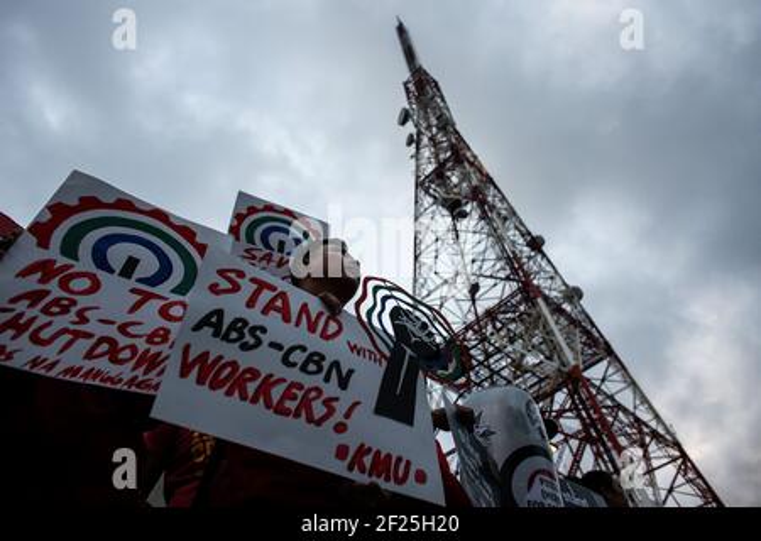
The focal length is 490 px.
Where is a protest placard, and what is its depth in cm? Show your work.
Position in the image: (295, 382)
Opposite edges: (186, 318), (440, 477)
Size in the image = √((440 - 186)² + (477 - 318)²) = 300 px
Physical size ≈ 66.0 cm
Depth = focal length · physical size / size in the image = 490 · 66.0 / 300 = 107.8 cm
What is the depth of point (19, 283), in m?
1.04
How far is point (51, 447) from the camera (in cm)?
101.8
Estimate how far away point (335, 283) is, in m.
1.39
